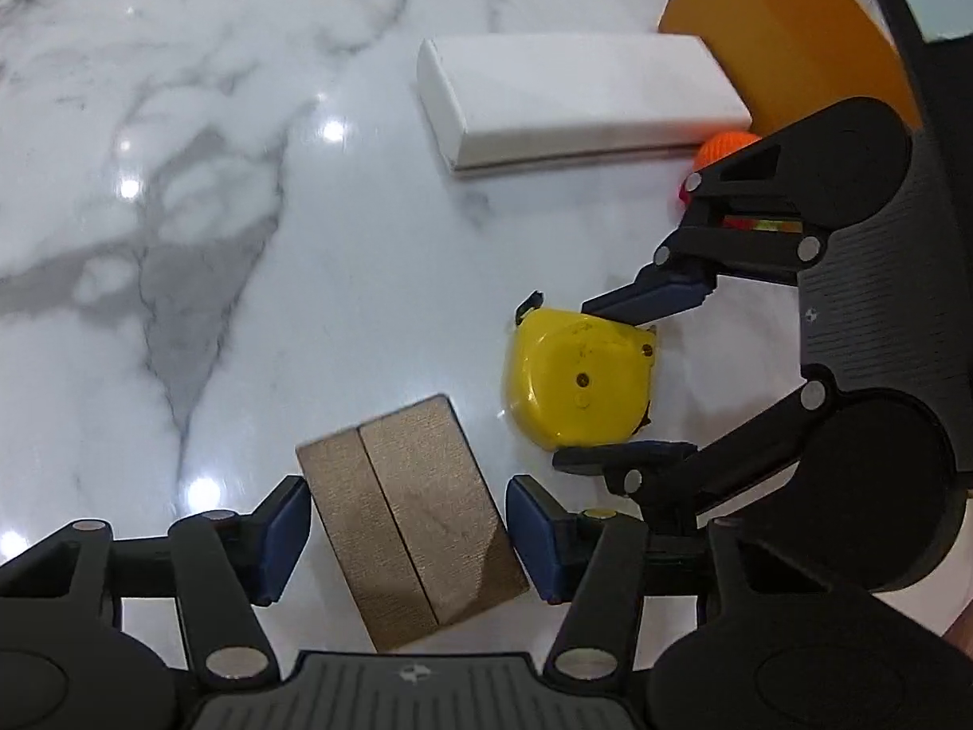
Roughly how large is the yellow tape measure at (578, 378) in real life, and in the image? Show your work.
Actual size ≈ 4.7 cm
Endpoints: (565, 446), (592, 315)
Apparent size = sqrt((592 - 565)^2 + (446 - 315)^2) = 134 px
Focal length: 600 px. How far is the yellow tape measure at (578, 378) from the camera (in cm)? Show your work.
Distance from the camera = focal length * actual size / apparent size = 600 * 4.7 / 134 = 21.0 cm
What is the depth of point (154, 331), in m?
0.203
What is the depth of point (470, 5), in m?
0.270
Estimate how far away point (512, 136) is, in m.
0.220
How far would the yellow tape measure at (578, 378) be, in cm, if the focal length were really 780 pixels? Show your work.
Distance from the camera = focal length * actual size / apparent size = 780 * 4.7 / 134 = 27.4 cm
